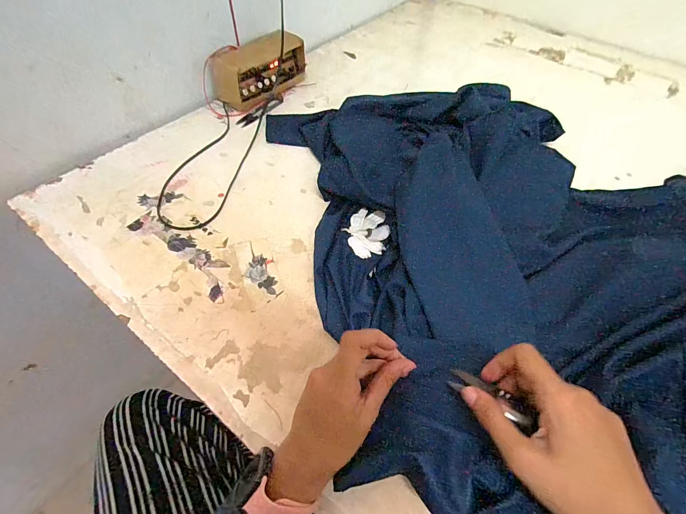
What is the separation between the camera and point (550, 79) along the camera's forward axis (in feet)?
2.41

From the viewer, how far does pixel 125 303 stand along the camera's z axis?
0.40 metres

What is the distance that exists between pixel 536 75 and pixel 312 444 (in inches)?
33.95

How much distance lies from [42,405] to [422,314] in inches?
37.57

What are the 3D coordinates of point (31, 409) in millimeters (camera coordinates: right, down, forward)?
(-722, 353, 771)

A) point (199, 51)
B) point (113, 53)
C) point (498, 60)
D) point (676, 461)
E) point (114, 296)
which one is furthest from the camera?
point (498, 60)

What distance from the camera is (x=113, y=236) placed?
45.4cm

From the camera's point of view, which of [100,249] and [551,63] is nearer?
[100,249]

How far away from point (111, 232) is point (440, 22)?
0.93 metres

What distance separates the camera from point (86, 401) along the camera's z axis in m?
0.89

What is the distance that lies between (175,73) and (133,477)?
0.63 meters

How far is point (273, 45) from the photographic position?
0.64 metres

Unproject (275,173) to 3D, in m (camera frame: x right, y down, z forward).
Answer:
(-0.109, -0.136, 0.538)

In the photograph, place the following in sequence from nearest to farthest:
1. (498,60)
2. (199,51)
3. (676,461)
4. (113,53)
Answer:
(676,461) → (113,53) → (199,51) → (498,60)

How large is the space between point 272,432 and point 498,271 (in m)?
0.30

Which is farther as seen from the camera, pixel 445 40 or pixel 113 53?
pixel 445 40

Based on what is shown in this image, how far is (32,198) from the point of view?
1.566 feet

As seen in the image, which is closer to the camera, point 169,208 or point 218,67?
point 169,208

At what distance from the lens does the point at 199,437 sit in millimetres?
527

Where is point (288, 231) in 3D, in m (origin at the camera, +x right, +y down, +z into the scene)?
(-0.078, -0.036, 0.472)

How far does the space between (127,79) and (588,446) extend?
705 millimetres

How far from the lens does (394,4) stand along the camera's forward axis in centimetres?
95.6

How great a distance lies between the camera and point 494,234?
422mm
